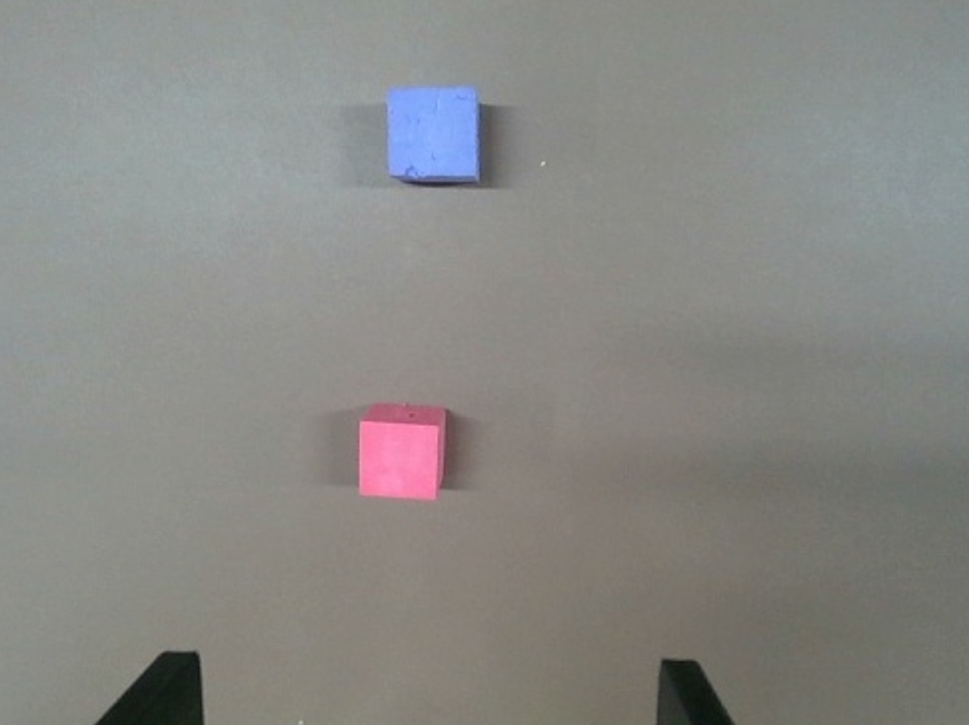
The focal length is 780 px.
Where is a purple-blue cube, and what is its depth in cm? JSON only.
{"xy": [430, 120], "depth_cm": 53.0}
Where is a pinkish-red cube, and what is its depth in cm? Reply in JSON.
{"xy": [400, 436], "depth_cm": 57.8}
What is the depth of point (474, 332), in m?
0.619
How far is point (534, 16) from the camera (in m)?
0.567
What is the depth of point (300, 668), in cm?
68.9
